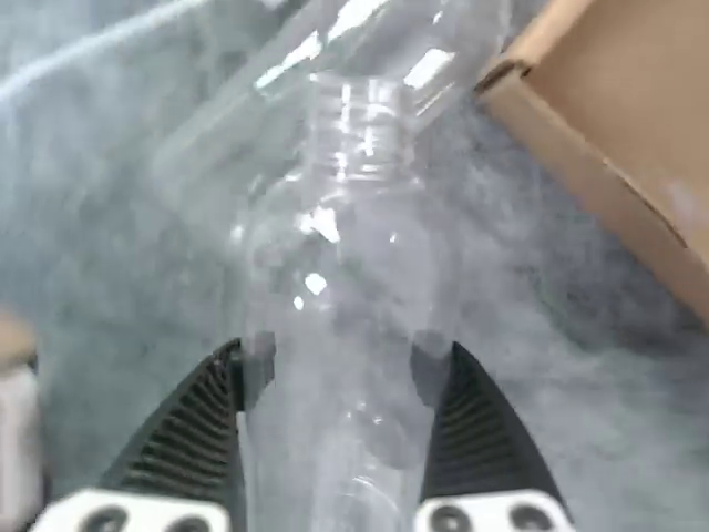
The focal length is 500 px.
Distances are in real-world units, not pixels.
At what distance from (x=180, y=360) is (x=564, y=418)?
136mm

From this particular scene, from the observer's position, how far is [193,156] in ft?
0.540

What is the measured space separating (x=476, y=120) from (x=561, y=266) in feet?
0.182

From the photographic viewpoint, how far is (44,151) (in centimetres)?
16.5

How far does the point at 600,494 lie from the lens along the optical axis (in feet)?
0.584

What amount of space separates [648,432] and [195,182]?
0.177m

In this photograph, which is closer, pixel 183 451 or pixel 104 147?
pixel 183 451

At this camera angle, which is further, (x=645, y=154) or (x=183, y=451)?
(x=645, y=154)

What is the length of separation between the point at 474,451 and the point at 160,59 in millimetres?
147

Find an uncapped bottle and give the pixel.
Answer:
[349, 222]

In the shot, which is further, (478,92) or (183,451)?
(478,92)

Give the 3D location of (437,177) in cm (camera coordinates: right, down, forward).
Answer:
(2.4, -2.9, 16.3)

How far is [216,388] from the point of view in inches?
4.32

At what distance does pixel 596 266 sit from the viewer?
166 mm

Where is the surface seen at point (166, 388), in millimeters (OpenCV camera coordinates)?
(-71, 43, 180)

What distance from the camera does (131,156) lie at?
0.165 m

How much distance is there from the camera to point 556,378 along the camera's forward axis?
17.3 centimetres

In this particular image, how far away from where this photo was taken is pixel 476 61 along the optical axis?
0.157 m
